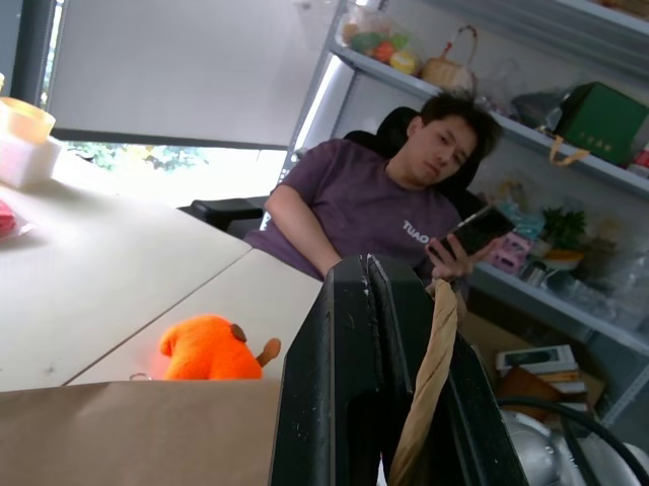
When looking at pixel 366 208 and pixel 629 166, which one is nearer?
pixel 366 208

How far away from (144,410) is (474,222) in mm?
652

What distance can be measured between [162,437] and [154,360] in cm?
12.6

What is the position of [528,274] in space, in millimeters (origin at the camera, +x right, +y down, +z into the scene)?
(774, 119, 1499)

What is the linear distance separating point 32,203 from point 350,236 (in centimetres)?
66.5

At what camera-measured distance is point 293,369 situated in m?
0.065

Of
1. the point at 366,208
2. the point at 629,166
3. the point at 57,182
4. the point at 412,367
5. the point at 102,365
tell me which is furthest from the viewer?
the point at 629,166

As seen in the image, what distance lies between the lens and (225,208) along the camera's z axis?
3.431 ft

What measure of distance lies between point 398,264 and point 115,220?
1.821 ft

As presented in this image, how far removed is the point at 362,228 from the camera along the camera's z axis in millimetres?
1007

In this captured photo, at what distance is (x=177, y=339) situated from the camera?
0.340 metres

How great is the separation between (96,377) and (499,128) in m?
1.050

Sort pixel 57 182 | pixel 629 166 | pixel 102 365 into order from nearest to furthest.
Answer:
pixel 102 365
pixel 57 182
pixel 629 166

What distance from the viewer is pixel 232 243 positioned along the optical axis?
2.108 ft

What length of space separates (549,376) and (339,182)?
3.053 ft

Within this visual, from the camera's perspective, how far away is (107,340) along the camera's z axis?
35.1 centimetres

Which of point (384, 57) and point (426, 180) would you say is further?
point (384, 57)

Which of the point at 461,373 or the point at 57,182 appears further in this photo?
the point at 57,182

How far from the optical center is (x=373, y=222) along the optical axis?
1.016m

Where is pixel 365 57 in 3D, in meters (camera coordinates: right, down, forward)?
(0.151, -0.677, 1.441)

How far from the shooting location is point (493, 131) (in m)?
1.031

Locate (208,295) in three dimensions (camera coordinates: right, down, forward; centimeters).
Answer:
(-13.9, 6.2, 48.2)

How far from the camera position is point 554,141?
1283 mm
